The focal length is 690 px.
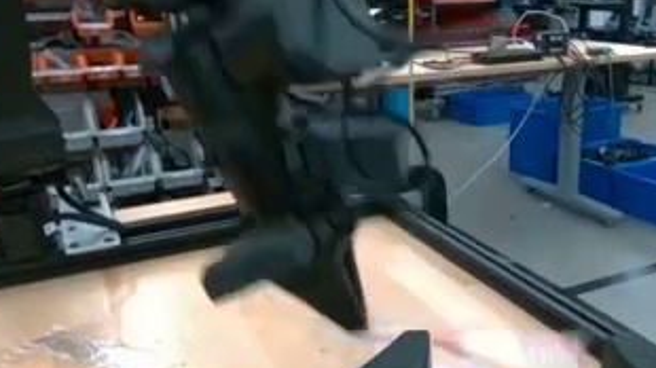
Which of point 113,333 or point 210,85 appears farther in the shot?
point 113,333

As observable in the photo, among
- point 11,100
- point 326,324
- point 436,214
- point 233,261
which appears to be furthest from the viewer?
point 436,214

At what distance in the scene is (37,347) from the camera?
1.824ft

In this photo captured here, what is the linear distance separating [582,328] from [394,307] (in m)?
0.16

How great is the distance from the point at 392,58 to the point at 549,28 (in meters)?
2.91

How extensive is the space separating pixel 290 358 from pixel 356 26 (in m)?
0.25

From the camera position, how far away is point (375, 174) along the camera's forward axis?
1.336 ft

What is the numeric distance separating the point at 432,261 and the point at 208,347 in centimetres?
22.9

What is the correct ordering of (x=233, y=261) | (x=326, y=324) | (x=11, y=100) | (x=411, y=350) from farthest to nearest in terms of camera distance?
(x=11, y=100) > (x=326, y=324) > (x=233, y=261) > (x=411, y=350)

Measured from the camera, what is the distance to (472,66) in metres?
2.61

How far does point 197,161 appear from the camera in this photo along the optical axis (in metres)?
2.35

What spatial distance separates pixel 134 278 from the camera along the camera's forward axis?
67.3 centimetres

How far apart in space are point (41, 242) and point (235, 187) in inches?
13.78

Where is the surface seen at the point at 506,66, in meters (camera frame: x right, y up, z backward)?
(0.700, 0.457, -2.626)

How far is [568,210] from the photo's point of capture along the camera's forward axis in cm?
312.7

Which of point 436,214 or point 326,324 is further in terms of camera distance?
point 436,214

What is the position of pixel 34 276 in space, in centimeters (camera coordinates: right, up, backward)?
(-26.6, -8.7, -67.7)

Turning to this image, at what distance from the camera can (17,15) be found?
2.006 ft

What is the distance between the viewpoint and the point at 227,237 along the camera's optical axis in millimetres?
735

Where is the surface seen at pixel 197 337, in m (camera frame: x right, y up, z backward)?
(-0.099, -0.121, -0.549)

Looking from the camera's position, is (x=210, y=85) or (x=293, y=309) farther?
(x=293, y=309)

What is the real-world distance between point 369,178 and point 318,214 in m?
0.04

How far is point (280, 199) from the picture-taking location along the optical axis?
409 millimetres
